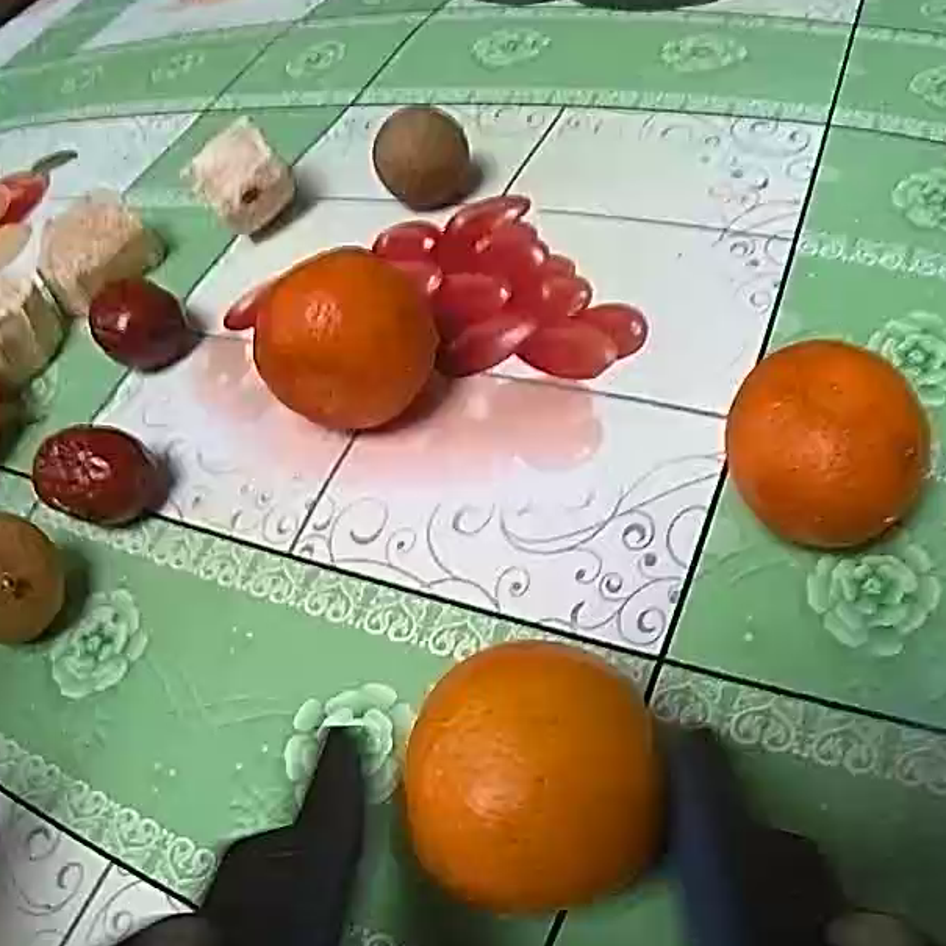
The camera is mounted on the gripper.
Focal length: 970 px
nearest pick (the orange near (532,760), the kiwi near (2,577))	orange
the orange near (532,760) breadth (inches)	1.2
